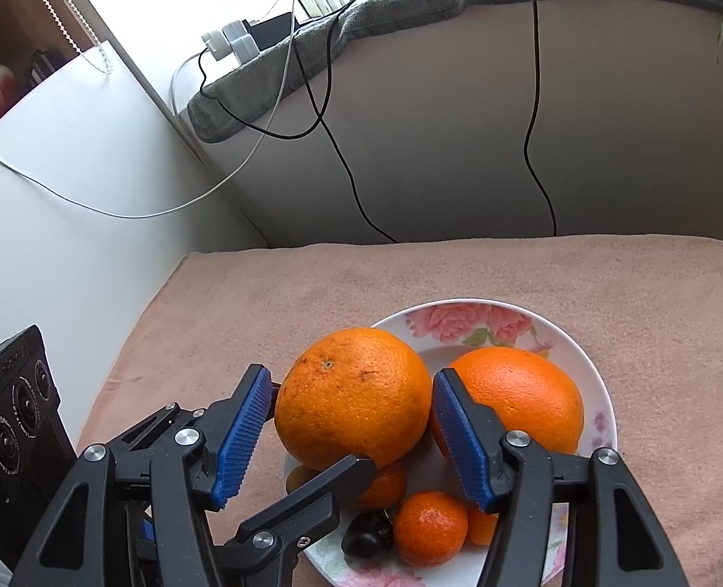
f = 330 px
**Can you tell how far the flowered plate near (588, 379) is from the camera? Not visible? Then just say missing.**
13 cm

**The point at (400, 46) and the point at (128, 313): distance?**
49 cm

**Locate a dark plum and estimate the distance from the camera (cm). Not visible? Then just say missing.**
(366, 537), 12 cm

